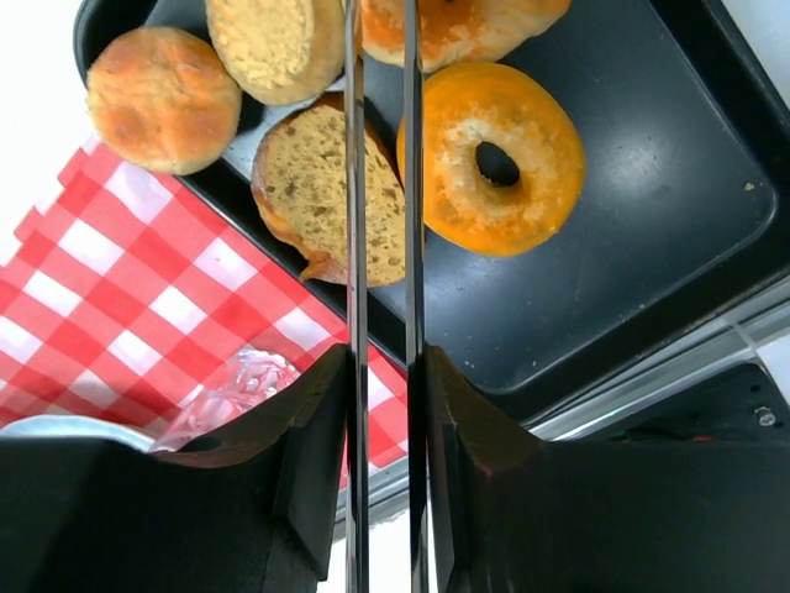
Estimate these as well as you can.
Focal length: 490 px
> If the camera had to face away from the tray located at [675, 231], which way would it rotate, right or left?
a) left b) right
a)
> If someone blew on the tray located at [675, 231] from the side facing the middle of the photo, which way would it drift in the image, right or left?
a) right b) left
a)
